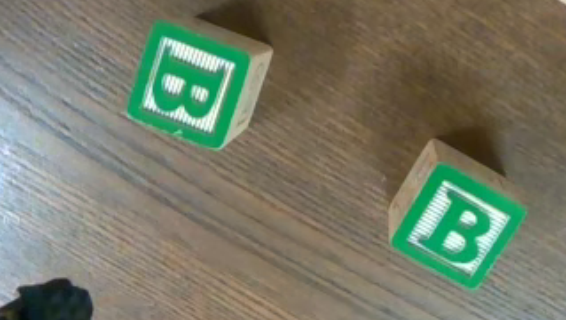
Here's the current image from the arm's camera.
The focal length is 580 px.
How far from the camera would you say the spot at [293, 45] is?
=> 19.1 centimeters
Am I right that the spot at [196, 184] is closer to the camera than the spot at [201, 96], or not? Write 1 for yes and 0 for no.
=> 0
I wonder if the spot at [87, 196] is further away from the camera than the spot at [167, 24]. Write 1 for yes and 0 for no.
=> 1
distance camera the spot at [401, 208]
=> 17.7 centimeters
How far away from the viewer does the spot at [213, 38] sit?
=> 17.2 centimeters
